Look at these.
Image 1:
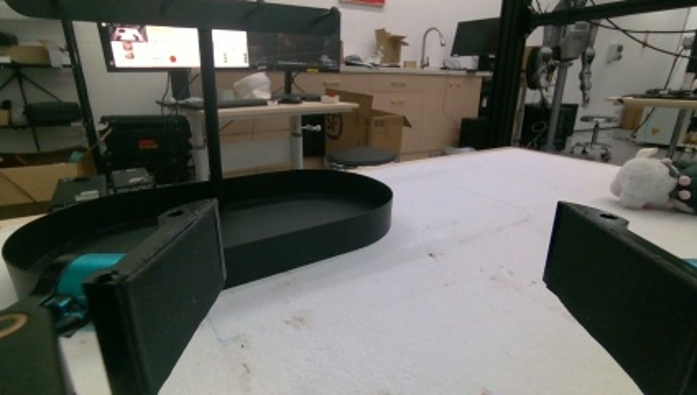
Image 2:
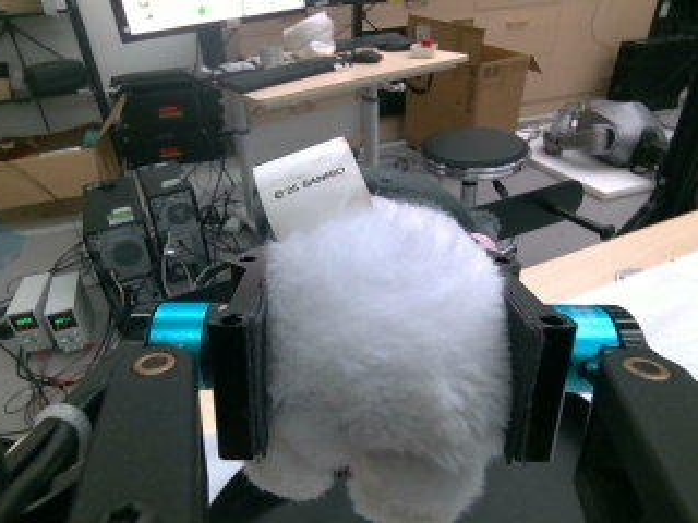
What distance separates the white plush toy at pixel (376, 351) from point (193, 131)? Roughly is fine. 2.72 m.
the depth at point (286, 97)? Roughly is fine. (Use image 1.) 1.81 m.
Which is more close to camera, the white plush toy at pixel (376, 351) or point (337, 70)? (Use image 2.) The white plush toy at pixel (376, 351).
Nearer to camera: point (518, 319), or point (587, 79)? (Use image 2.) Point (518, 319).
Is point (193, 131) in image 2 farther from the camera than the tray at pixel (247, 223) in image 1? Yes.
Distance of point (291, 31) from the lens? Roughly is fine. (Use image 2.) 1.62 m.
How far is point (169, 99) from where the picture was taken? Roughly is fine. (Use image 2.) 2.42 m.
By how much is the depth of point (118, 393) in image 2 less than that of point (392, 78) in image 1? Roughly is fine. 2.97 m.
